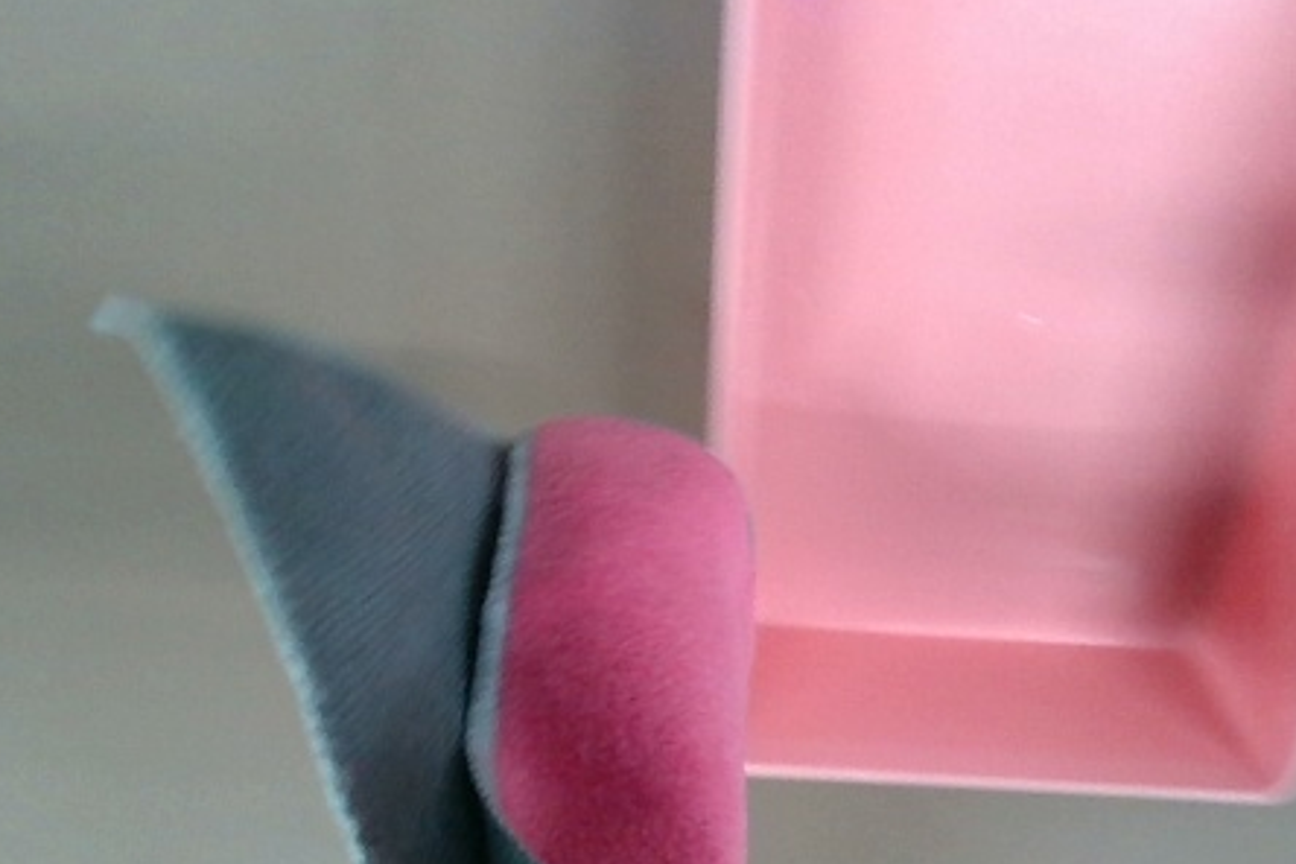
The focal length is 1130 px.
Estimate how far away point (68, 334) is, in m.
0.467
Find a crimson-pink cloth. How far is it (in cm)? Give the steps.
Position in the image: (614, 710)
Edges: (489, 679), (746, 686)
Apparent span = sqrt((746 - 489)^2 + (686 - 679)^2) = 257 px
Actual span: about 4.6 cm
Distance = focal length * actual span / apparent span = 1130 * 4.6 / 257 = 20.2 cm
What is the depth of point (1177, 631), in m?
0.530
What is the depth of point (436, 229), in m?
0.445
